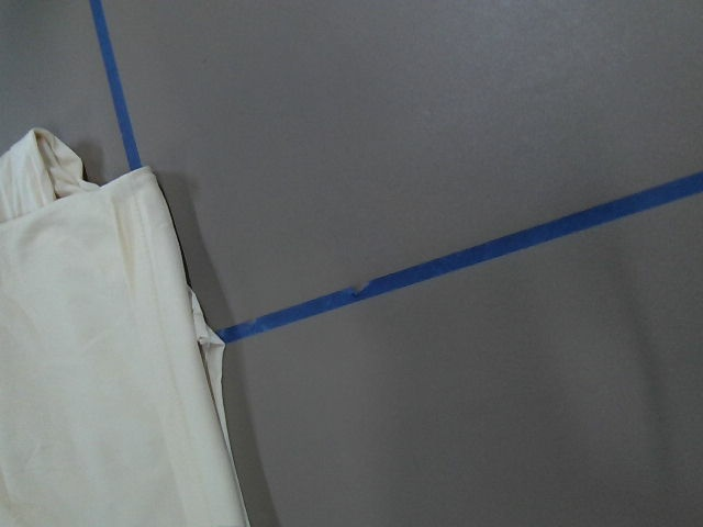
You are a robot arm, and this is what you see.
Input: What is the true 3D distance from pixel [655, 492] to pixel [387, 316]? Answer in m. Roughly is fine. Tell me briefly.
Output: They're about 0.16m apart.
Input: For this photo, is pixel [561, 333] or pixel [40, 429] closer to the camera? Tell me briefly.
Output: Should be pixel [561, 333].
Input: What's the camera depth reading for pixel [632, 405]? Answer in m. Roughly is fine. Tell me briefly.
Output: Its depth is about 0.26m.
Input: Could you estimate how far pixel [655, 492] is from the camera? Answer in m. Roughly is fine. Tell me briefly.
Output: The depth is 0.26m.
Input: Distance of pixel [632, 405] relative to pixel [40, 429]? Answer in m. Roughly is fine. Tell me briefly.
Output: ~0.39m
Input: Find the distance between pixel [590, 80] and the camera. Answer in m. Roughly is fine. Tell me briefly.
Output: Around 0.28m.
